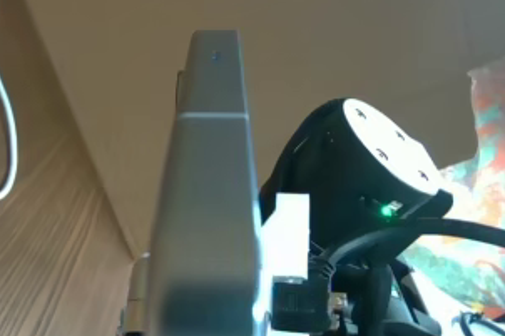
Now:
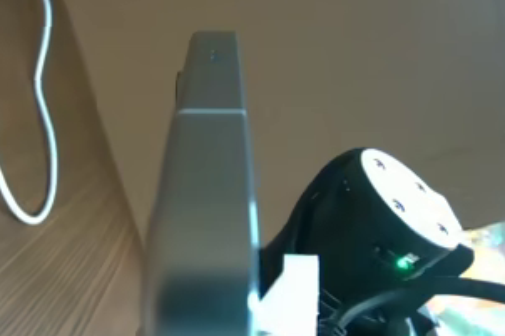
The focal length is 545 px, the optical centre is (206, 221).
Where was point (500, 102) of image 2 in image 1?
[459, 42]
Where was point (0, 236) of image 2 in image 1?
out of view
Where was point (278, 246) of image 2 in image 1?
moved
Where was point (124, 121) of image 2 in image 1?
[82, 82]
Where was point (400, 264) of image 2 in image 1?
moved
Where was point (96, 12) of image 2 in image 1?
out of view
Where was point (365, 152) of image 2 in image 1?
moved
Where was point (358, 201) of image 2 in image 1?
moved
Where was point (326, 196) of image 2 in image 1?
moved
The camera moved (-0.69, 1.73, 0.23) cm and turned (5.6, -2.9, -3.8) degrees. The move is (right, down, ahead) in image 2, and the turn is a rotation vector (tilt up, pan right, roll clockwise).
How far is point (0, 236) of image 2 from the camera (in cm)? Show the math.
Same point in image 1: out of view, so can't triangulate
Depth ≈ 51.6 cm
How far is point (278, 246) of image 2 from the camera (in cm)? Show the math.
Same point in image 1: it moved, so can't triangulate
Depth ≈ 25.8 cm
